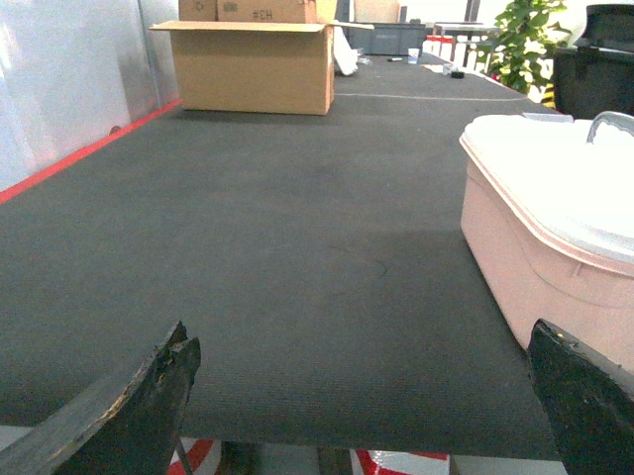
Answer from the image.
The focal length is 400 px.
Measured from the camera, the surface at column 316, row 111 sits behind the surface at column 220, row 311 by 0.78 m.
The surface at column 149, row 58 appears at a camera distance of 1.21 m.
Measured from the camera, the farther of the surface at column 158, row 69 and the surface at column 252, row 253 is the surface at column 158, row 69.
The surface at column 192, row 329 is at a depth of 0.41 m.
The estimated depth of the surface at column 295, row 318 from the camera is 0.43 m.
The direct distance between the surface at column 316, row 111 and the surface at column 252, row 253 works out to 0.80 m.
